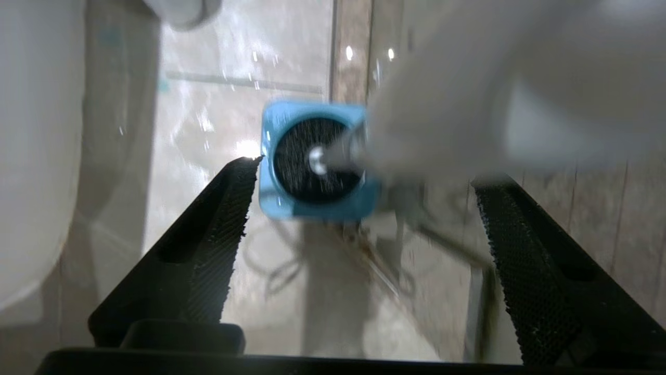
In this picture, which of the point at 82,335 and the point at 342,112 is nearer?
the point at 342,112

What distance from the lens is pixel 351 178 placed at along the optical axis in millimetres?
297

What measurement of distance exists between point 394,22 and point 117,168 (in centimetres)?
39.3

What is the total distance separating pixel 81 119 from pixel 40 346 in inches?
11.64

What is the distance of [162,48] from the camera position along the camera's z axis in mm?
427

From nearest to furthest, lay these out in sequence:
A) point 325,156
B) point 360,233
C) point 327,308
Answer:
point 325,156
point 360,233
point 327,308

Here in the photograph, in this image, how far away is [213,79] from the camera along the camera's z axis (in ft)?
1.427

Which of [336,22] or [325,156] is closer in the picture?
[325,156]

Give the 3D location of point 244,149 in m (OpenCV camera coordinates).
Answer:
(-0.119, -0.052, 0.445)

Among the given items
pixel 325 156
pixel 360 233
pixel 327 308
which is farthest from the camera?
pixel 327 308

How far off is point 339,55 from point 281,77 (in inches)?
3.38

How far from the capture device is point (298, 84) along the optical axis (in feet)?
1.461

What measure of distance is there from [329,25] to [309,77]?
0.073 metres

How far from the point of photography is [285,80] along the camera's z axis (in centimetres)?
44.3

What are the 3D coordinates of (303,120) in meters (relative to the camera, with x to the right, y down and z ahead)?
(-0.027, -0.058, 0.288)

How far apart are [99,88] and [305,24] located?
10.83 inches

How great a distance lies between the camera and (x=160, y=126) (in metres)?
0.432

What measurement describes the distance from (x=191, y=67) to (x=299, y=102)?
8.93 inches

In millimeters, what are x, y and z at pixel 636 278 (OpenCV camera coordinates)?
(484, 144, 536)

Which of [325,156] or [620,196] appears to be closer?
[325,156]

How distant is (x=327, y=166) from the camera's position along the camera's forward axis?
29.1cm

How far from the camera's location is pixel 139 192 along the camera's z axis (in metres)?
0.433

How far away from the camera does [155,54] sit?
0.427 metres
